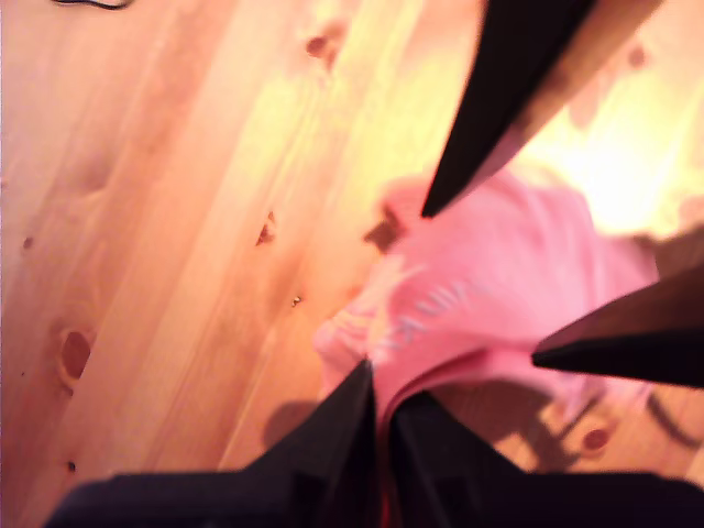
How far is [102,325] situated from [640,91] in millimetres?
429

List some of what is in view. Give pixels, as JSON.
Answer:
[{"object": "pink cloth", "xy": [495, 285]}]

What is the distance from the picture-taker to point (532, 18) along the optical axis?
0.061 metres

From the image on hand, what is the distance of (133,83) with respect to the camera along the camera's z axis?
406 millimetres

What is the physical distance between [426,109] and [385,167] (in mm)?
50

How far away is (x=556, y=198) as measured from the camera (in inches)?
12.93

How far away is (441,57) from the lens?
13.86 inches

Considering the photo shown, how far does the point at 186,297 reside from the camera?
0.389 meters

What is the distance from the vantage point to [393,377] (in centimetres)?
11.8

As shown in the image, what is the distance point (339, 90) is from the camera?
0.368 m

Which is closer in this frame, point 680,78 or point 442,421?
point 442,421

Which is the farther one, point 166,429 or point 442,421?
point 166,429

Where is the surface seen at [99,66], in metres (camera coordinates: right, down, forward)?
(-0.219, -0.172, 0.413)

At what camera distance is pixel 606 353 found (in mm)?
85

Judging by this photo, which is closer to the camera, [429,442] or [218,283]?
[429,442]

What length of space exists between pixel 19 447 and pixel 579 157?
1.614ft

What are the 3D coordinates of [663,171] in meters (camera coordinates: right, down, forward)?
(0.190, -0.066, 0.319)

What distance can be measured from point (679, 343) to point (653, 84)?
31.8 centimetres
